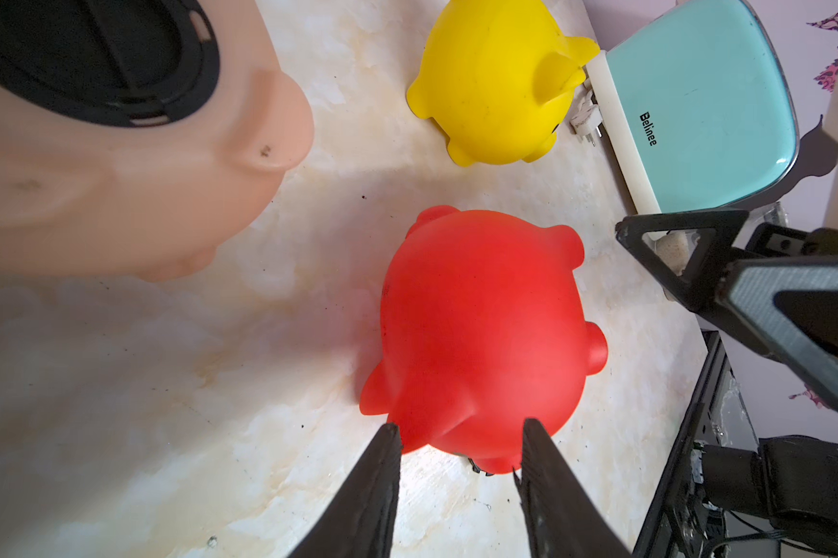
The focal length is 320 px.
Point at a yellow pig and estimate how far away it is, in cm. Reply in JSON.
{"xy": [500, 75], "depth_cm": 20.1}
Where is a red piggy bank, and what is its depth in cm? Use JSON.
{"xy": [493, 349], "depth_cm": 12.4}
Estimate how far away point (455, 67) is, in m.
0.209
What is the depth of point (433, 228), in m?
0.150
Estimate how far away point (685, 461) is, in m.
0.390
